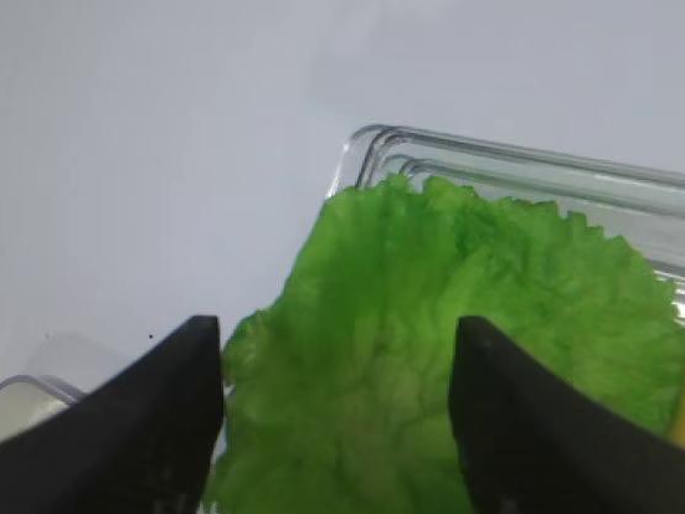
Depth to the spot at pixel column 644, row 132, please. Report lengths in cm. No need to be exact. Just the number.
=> 22
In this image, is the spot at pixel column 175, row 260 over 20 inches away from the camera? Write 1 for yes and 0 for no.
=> 0
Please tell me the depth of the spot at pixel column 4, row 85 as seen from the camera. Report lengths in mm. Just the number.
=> 391
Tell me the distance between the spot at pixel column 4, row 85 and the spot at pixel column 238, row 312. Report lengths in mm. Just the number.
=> 249
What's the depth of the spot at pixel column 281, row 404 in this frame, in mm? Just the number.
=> 142
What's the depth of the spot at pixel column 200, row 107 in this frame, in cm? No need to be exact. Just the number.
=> 31
